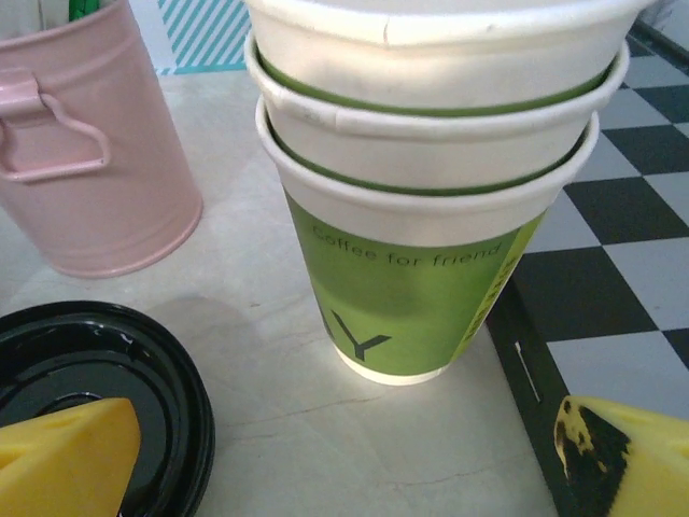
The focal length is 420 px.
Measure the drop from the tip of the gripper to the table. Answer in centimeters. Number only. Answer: 7.4
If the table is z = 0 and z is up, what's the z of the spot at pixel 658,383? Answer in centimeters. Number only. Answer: 4.1
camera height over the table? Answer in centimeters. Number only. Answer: 16.7
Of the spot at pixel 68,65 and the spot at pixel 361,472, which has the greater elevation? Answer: spot at pixel 68,65
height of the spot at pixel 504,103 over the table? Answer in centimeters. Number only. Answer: 13.0
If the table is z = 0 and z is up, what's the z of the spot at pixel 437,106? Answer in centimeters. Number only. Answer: 13.0
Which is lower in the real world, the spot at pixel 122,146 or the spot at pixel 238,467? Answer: spot at pixel 238,467
